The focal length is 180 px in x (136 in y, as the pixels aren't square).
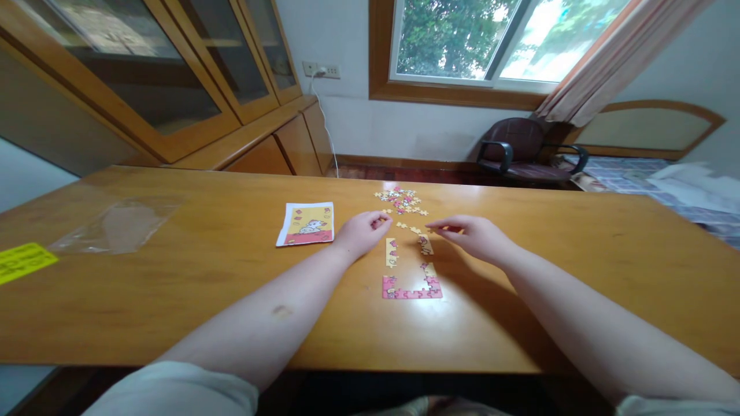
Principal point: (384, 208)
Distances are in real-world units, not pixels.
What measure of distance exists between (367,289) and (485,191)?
480 millimetres

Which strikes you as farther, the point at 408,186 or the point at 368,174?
the point at 368,174

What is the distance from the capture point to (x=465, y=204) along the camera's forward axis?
495 mm

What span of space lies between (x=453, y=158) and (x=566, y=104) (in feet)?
2.878

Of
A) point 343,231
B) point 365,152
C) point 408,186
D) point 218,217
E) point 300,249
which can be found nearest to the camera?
point 343,231

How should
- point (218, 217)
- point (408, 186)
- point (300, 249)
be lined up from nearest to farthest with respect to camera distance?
point (300, 249) → point (218, 217) → point (408, 186)

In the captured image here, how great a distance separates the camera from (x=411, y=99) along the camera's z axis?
4.617ft

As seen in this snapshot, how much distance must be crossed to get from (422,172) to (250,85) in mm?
1680

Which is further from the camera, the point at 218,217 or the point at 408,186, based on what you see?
the point at 408,186

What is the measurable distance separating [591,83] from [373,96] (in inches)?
56.37

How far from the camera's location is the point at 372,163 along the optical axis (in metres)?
1.838

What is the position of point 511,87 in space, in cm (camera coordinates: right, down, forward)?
(93.4, -117.9, 132.6)

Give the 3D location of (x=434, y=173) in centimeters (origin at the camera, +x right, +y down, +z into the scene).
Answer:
(51.7, -46.9, 187.2)

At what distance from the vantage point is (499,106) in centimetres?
146.7

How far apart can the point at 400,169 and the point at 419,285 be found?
1.697 meters

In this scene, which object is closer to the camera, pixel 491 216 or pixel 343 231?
pixel 343 231

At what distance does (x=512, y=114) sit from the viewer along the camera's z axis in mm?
1535

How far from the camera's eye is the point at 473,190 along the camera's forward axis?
553 millimetres

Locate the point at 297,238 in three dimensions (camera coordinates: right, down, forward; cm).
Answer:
(-17.8, 8.3, 36.6)

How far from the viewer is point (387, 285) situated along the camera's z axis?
0.313 meters

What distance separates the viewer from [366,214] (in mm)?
318

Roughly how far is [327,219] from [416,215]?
0.214 metres

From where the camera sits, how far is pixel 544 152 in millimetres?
1566
